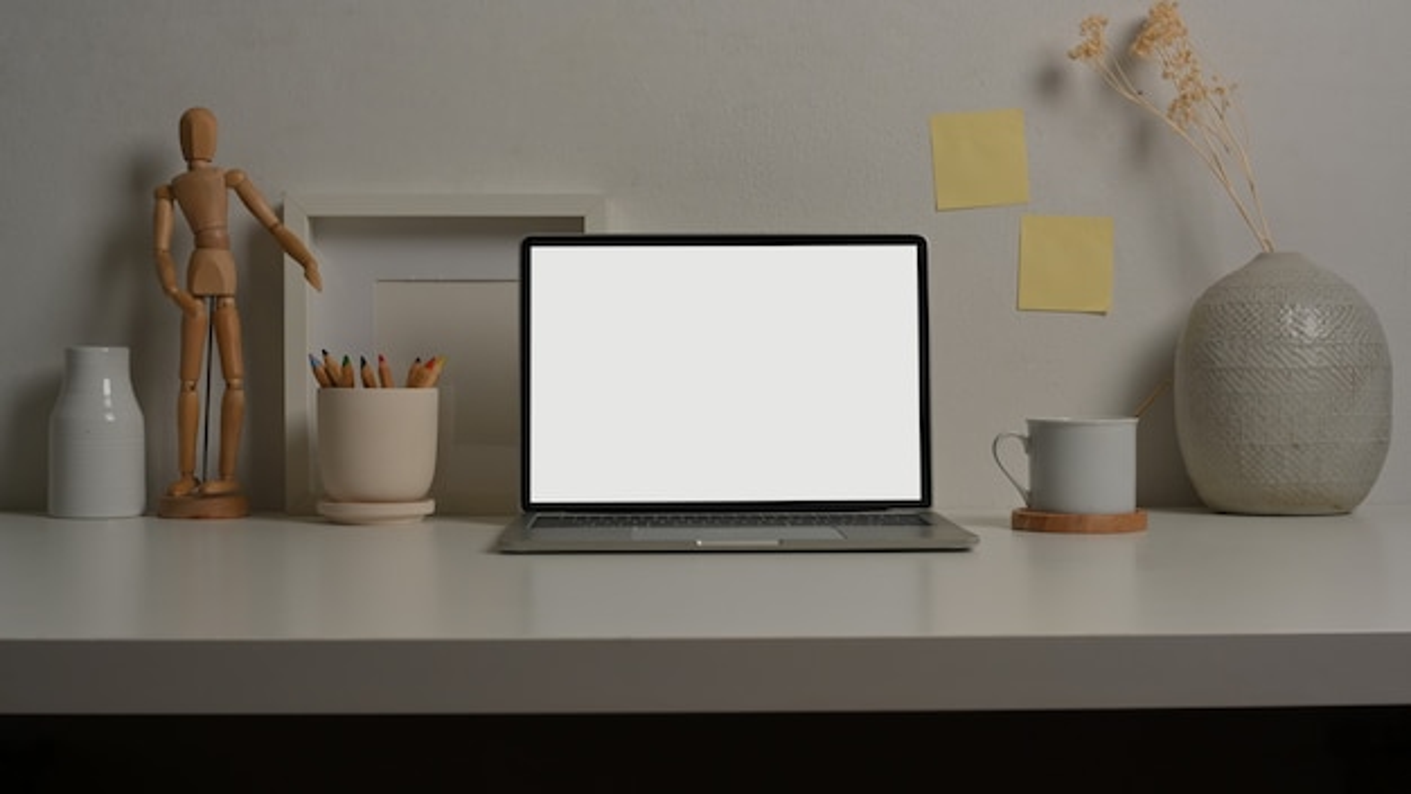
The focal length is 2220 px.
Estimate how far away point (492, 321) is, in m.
1.803
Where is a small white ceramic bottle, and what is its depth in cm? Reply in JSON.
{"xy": [98, 438], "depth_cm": 172.5}
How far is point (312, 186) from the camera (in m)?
1.801
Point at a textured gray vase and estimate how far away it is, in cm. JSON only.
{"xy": [1283, 391], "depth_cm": 170.5}
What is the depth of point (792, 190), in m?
1.806
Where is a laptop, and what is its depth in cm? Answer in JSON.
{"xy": [726, 393], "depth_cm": 165.9}
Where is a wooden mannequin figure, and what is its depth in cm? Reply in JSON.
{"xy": [208, 307], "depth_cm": 178.7}
